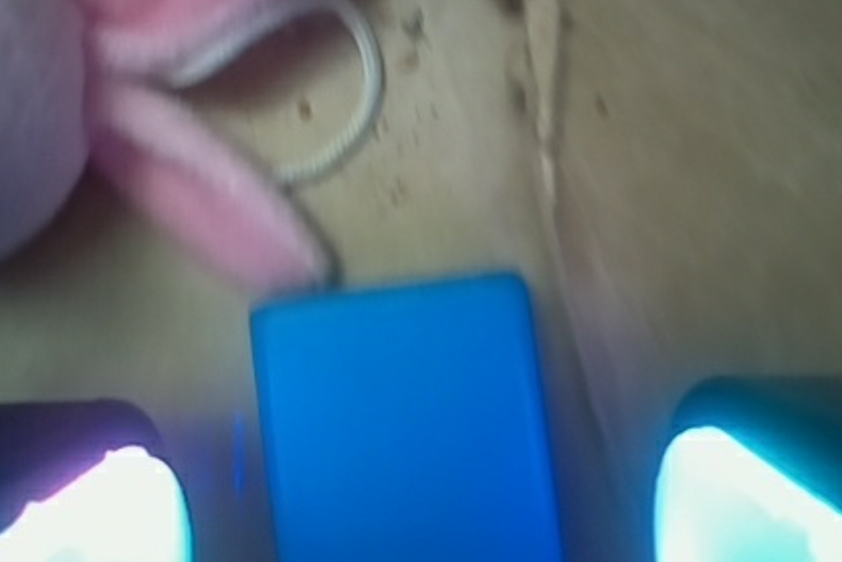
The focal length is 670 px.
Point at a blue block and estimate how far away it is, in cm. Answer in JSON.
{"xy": [400, 395], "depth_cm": 6.9}
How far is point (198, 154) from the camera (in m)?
0.07
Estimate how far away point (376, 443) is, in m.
0.07
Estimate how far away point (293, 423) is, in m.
0.07
